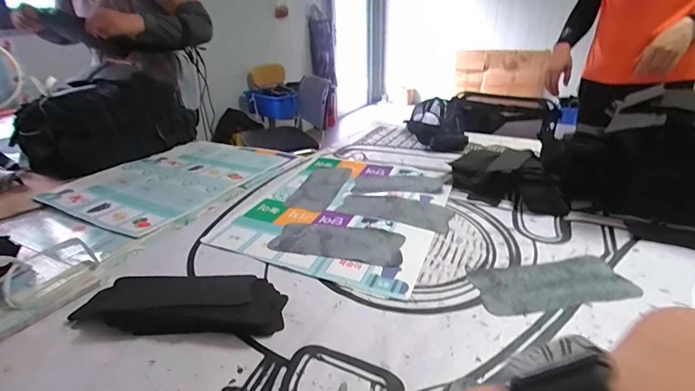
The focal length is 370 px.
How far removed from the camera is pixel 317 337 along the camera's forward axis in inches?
18.88

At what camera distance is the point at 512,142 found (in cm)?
118.5

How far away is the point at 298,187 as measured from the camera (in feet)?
2.85

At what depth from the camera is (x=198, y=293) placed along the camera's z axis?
517 mm

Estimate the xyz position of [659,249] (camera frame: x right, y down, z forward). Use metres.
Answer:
(0.529, 0.091, 0.634)

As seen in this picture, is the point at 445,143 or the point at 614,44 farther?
the point at 614,44

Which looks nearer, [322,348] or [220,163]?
[322,348]

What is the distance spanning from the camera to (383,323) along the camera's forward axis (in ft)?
1.64

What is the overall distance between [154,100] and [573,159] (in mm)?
1057

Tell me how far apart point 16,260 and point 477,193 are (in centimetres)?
87.0

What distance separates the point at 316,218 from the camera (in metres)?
0.74

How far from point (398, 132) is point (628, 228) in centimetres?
73.2

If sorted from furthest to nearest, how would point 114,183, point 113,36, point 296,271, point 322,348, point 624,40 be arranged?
point 624,40 → point 113,36 → point 114,183 → point 296,271 → point 322,348

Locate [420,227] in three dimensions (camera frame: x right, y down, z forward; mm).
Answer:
(135, 60, 697)

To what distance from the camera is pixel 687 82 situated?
1.21 meters

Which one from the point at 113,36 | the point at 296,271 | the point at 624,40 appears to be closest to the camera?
the point at 296,271

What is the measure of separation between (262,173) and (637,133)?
0.79 m

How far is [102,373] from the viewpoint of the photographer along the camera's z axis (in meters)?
0.44

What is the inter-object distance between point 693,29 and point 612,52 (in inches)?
8.46

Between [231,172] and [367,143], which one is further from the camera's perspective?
[367,143]

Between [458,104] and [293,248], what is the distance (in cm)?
137.8

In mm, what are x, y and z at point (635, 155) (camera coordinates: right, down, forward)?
(524, -73, 682)

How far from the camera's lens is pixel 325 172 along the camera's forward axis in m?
0.94
